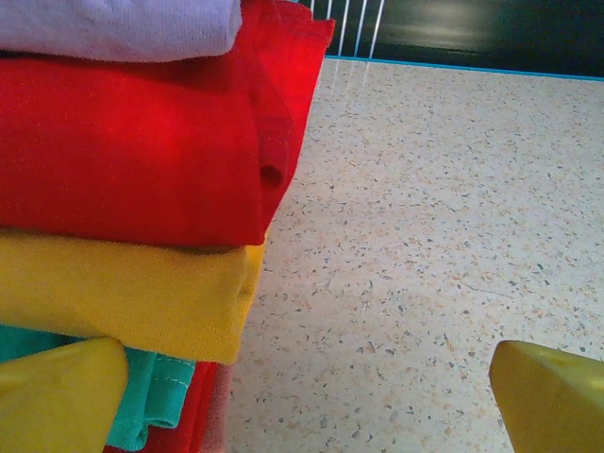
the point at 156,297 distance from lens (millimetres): 89
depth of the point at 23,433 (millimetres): 62
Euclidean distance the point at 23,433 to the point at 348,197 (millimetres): 208
